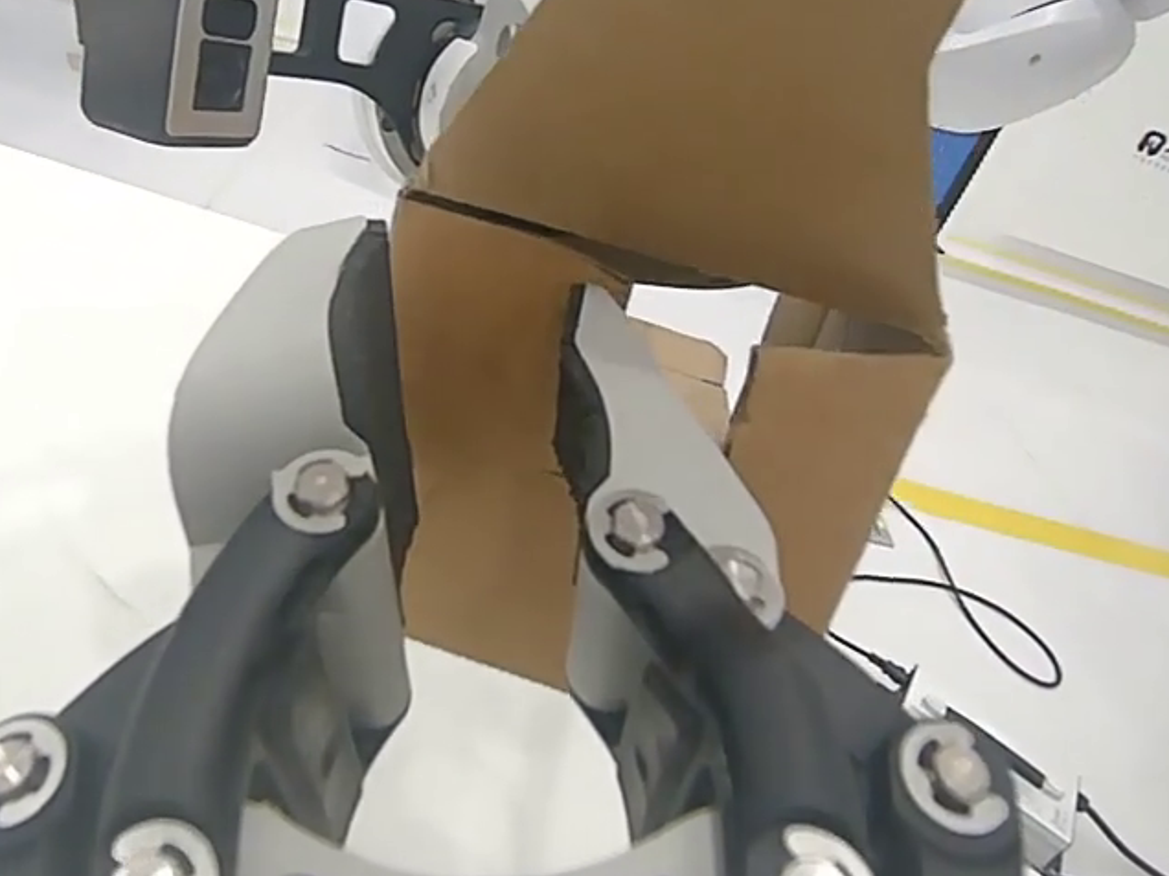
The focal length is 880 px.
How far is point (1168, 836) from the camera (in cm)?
120.8
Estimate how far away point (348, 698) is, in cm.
9.5
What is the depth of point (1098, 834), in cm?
115.5
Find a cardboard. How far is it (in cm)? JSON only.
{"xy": [708, 107], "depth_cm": 9.9}
